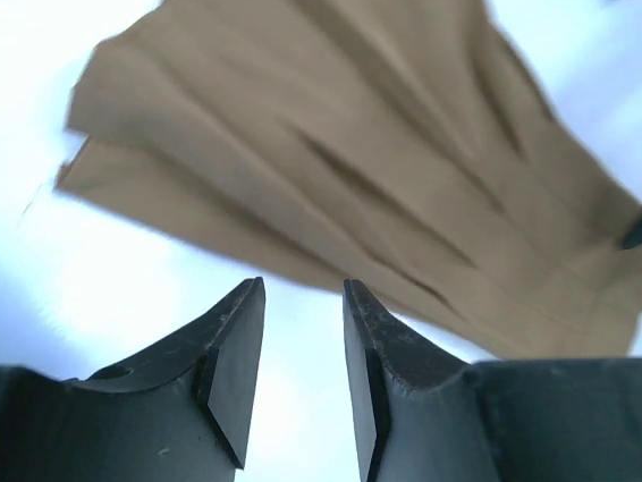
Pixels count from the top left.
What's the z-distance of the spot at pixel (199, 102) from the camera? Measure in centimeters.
Approximately 28.2 cm.
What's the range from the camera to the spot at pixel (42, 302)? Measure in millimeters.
I'd estimate 269 mm.
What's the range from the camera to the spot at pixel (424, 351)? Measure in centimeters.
It's about 8.5 cm away.
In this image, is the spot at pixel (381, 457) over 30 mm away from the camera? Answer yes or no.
yes
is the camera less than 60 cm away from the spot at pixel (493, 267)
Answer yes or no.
yes
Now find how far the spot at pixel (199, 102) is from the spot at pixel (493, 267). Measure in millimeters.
Estimated: 245 mm.
